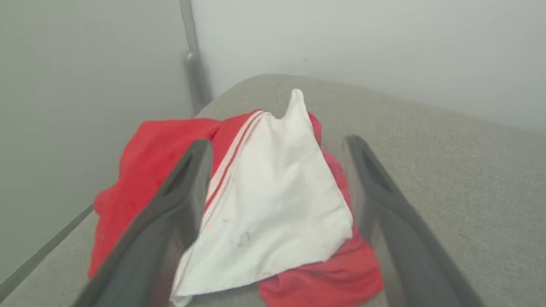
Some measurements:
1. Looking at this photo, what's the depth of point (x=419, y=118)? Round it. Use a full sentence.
Point (x=419, y=118) has a depth from the camera of 39 centimeters.
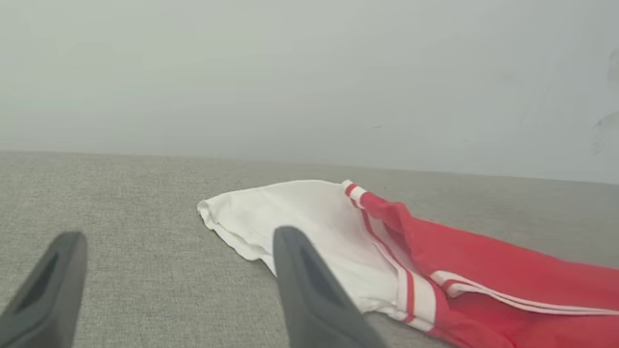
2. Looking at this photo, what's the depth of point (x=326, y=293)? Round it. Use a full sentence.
Point (x=326, y=293) has a depth from the camera of 8 centimeters.
